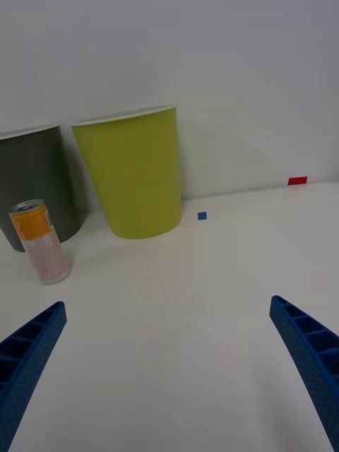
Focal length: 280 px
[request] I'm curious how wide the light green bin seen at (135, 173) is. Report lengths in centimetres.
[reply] 17.0 centimetres
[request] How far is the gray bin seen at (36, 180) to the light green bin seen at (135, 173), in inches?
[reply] 7.5 inches
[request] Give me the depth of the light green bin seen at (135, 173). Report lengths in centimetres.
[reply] 48.1 centimetres
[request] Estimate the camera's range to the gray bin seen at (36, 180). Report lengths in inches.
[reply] 20.2 inches
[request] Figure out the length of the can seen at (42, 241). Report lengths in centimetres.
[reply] 13.9 centimetres
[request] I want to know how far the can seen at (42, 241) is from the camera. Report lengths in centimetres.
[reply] 42.3 centimetres
